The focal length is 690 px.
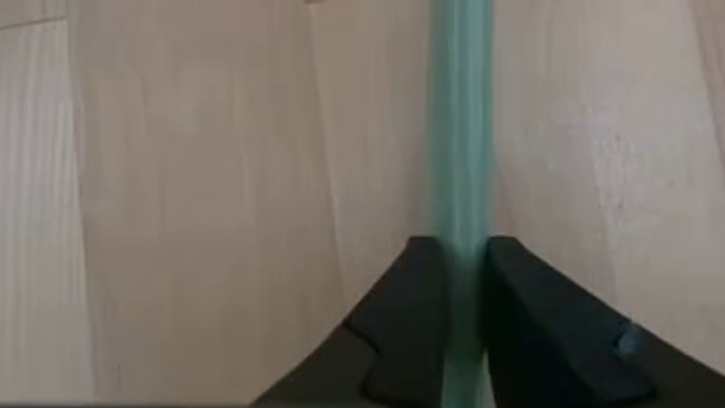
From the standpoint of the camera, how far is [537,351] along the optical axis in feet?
0.25

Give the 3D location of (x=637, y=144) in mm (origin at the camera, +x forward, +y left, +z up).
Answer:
(97, -40, 9)

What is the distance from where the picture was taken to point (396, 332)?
0.238 feet

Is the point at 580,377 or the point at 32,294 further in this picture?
the point at 32,294

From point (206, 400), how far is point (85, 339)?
21 mm

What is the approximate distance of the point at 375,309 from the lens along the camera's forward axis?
3.12 inches

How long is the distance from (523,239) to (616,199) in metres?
0.02

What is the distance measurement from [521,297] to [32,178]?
0.08m

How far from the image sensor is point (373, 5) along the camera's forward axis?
9.0 centimetres

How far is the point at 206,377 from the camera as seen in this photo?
0.343 feet

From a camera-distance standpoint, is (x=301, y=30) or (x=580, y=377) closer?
(x=580, y=377)

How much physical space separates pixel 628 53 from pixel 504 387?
0.05m

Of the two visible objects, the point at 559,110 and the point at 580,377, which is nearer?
the point at 580,377

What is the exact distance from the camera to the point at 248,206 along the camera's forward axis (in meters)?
0.09

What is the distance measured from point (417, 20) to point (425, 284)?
0.04 meters

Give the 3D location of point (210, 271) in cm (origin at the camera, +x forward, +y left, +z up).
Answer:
(10.0, 2.2, -0.9)

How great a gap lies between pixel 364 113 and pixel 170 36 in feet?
0.12

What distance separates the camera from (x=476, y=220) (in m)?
0.09

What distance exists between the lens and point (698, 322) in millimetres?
96

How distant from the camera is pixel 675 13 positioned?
0.315 feet

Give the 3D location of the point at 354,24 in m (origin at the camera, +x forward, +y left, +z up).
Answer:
(0.091, 0.001, 0.024)
